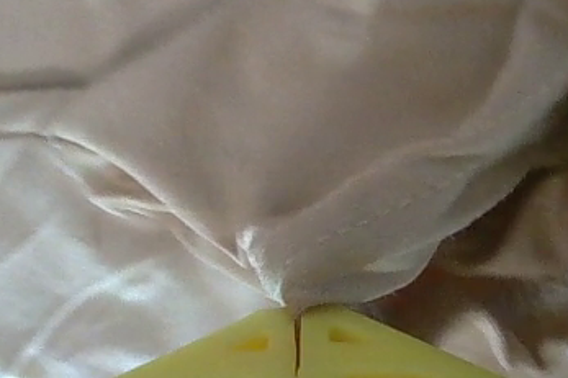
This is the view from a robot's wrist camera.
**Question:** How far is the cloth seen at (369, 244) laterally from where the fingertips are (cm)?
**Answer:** 1.2 cm to the right

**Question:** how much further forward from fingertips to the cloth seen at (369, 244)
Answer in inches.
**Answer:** ~0.5 in

